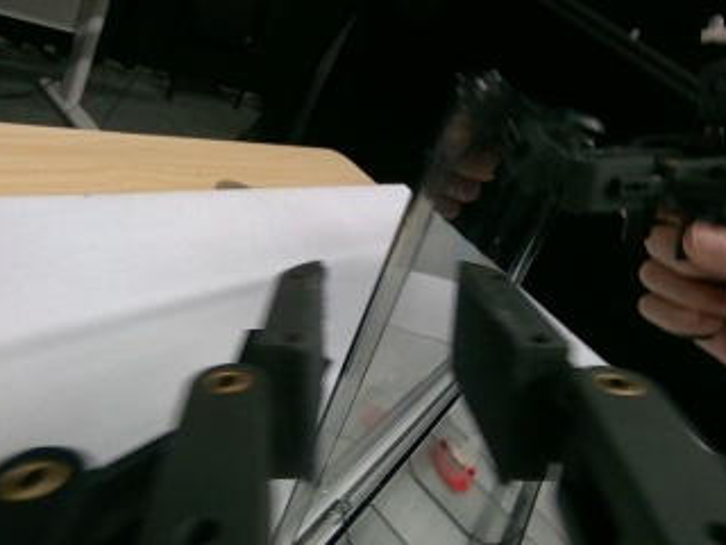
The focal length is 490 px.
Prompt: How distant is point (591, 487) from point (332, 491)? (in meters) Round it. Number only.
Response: 0.11

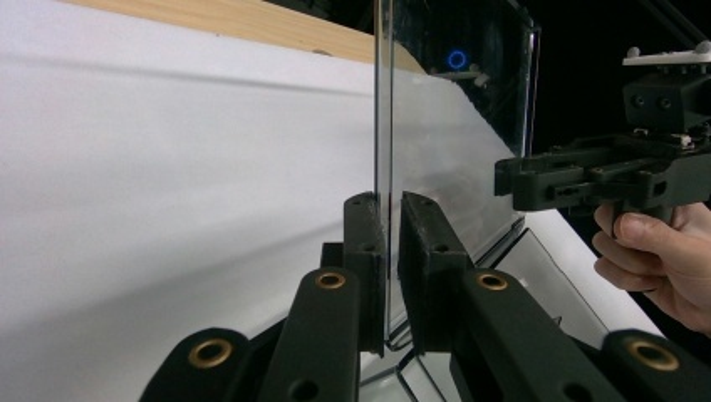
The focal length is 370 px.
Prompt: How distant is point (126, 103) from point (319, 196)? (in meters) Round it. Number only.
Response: 0.10

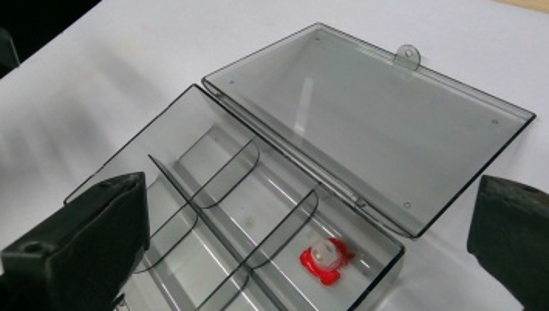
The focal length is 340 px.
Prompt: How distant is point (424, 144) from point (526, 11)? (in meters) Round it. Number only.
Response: 0.13

